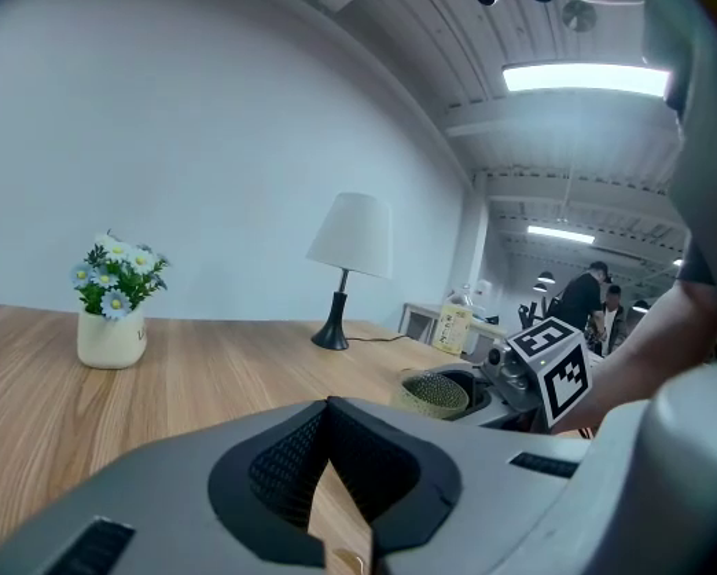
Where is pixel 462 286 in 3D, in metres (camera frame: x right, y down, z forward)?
(1.198, -0.010, 2.303)

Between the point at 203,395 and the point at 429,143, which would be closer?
the point at 203,395

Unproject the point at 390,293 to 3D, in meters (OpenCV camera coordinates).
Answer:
(0.244, 0.046, 1.562)

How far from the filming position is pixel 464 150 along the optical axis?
1.913 metres

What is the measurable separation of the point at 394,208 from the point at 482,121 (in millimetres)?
1056

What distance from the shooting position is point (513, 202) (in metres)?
2.751

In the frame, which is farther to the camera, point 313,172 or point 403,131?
point 403,131

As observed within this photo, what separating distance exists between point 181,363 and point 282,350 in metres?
0.187

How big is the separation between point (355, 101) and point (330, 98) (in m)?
0.178

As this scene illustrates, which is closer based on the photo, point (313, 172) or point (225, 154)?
point (225, 154)

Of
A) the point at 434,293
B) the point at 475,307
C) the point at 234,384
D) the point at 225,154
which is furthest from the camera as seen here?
the point at 475,307

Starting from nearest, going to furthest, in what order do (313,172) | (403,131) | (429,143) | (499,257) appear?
1. (313,172)
2. (403,131)
3. (429,143)
4. (499,257)

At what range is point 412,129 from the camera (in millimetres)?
1353

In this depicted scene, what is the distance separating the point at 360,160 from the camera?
109.5cm

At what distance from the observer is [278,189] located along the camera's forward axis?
0.833 metres

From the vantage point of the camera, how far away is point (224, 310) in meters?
0.782

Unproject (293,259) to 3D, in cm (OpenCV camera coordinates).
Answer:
(-31.5, -13.9, 96.5)

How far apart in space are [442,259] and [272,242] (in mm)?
1736

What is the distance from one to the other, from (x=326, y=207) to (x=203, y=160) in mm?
606

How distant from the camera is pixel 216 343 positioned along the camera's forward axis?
1.080 ft

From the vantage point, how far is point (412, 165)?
142.8cm

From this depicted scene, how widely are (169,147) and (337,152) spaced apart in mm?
785

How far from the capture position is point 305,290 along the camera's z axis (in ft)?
3.448
